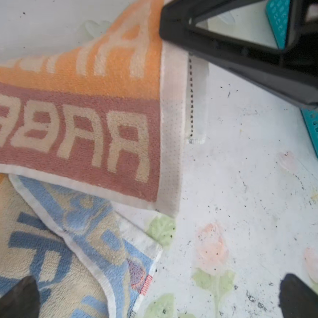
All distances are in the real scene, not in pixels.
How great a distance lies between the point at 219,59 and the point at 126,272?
0.156m

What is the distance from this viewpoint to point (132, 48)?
13.5 centimetres

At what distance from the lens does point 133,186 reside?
0.527 feet

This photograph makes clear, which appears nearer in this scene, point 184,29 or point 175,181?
point 184,29

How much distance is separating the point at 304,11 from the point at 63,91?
0.144 metres

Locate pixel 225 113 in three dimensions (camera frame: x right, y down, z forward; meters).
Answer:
(0.088, -0.057, 0.324)

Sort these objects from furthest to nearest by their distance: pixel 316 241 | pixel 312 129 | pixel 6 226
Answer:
pixel 312 129
pixel 316 241
pixel 6 226

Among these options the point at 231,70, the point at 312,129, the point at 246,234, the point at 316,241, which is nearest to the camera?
the point at 231,70

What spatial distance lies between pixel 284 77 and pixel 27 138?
17.8cm

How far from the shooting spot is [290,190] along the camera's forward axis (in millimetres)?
339

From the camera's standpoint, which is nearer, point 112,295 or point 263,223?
point 112,295

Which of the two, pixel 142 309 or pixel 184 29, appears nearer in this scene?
pixel 184 29

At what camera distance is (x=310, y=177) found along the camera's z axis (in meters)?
0.363

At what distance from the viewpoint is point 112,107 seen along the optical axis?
152 mm

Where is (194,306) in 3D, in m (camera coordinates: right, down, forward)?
(0.035, 0.134, 0.243)

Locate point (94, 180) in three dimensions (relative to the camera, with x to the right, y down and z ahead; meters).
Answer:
(-0.045, 0.014, 0.171)

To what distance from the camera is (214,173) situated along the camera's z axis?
29.2 centimetres

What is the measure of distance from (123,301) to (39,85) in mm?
159

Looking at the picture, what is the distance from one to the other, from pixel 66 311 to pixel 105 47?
169 millimetres

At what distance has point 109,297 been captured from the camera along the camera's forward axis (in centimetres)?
17.0

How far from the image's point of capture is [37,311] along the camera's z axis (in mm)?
97

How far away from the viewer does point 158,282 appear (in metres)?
0.235

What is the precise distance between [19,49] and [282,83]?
242 millimetres
